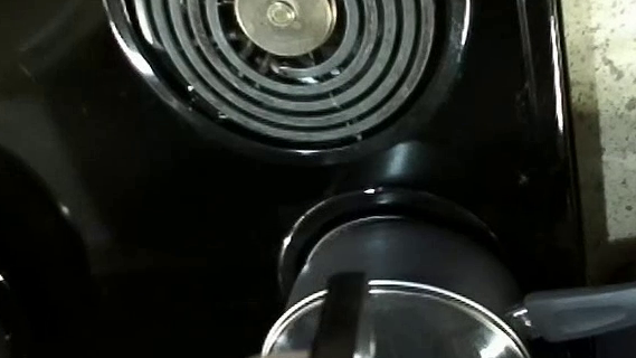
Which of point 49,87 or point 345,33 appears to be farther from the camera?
point 49,87

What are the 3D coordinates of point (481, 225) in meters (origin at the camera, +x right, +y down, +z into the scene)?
(0.117, 0.033, 0.578)

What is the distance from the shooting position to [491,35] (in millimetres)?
504

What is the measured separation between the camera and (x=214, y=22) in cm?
53.1

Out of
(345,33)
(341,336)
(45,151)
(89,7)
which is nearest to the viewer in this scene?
(341,336)

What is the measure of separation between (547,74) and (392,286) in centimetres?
16.7

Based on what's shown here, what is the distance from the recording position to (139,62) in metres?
0.567

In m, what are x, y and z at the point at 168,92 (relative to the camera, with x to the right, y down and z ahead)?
(-0.098, -0.057, 0.574)

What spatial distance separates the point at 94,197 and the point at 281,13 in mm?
234

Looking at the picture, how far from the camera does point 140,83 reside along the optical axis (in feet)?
1.940

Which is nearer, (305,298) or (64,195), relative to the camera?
(305,298)

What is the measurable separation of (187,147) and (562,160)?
0.267m

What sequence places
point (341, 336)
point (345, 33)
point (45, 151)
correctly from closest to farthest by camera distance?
point (341, 336)
point (345, 33)
point (45, 151)

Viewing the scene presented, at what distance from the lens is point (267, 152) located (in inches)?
23.00

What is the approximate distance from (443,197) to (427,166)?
2.8cm

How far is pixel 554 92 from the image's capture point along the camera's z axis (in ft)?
1.685

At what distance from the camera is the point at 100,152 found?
2.079ft

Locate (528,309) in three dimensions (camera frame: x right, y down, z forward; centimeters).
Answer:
(13.7, 8.5, 52.1)

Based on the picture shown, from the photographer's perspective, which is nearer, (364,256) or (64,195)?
(364,256)

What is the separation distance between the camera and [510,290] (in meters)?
0.549

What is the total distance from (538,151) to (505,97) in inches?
1.82

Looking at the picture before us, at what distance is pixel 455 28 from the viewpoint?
50.5 centimetres

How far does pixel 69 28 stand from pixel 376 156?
0.218 m
